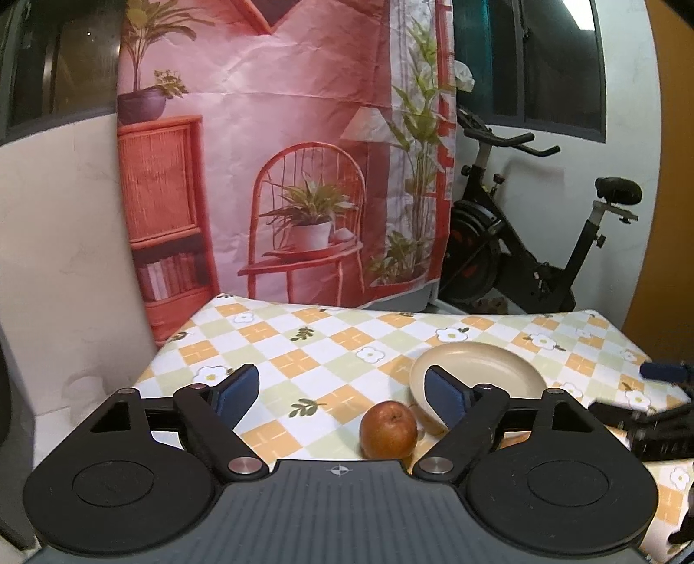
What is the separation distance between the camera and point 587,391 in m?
0.369

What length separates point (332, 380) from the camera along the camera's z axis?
0.431 m

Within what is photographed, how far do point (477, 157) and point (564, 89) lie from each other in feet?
2.223

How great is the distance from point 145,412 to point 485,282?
60.47 inches

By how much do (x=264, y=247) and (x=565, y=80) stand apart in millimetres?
1640

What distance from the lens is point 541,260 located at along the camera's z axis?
138.1 centimetres

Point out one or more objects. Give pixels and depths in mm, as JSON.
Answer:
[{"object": "bench", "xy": [304, 342], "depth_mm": 515}, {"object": "shallow cream-coloured round dish", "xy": [512, 367], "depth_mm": 423}, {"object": "stem dimple", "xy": [394, 416], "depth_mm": 302}]

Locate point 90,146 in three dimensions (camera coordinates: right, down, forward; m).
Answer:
(-0.771, -0.452, 0.707)

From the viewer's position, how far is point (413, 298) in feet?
4.790

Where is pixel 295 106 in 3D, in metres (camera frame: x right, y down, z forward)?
(-0.124, -0.520, 0.793)

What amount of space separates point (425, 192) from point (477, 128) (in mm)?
420

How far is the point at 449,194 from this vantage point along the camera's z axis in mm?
1325

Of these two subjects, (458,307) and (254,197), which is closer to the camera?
(254,197)

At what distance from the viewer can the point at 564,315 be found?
602 mm

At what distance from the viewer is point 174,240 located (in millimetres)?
732

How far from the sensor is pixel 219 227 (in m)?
0.799

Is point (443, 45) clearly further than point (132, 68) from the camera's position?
Yes

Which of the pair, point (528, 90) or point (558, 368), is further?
point (528, 90)
